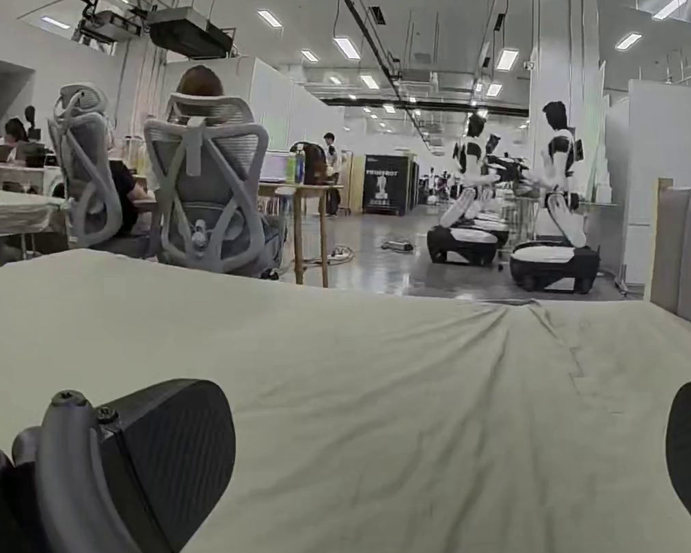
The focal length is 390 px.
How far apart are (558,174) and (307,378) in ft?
8.796

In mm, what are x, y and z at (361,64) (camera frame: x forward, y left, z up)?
(7290, -170, 4340)

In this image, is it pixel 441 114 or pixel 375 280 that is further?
pixel 441 114

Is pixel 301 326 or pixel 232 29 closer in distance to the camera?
pixel 301 326

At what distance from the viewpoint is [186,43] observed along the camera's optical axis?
6.163 metres

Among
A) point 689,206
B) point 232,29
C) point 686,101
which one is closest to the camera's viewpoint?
point 689,206

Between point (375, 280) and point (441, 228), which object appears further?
point (441, 228)

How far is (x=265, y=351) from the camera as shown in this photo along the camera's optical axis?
71.9 centimetres

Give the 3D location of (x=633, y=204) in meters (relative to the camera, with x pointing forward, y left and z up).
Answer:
(2.411, -2.227, 0.489)

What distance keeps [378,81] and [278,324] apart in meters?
7.713

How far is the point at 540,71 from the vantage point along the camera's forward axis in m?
4.913

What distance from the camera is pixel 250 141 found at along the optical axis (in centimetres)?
135.2

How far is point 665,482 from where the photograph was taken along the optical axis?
0.994 feet

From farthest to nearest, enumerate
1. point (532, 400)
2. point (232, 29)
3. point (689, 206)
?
point (232, 29), point (689, 206), point (532, 400)

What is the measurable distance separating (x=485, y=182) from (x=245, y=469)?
11.816ft

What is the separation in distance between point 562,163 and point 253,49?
22.722 feet

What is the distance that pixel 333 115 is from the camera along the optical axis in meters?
7.488

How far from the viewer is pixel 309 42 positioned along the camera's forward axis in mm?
7138

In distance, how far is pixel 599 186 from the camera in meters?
2.946

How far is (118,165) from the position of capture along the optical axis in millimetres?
1662

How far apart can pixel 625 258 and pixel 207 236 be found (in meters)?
2.920

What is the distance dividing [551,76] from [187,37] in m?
6.444

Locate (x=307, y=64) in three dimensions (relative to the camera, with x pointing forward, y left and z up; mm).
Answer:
(7431, 992, 4348)
